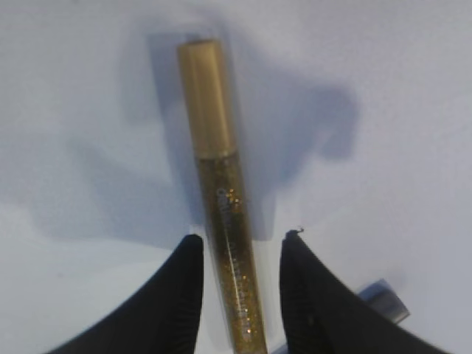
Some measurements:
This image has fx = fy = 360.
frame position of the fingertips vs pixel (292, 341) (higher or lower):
higher
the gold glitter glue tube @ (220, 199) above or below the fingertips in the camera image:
above
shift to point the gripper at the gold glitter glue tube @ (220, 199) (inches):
0 left and 1 up
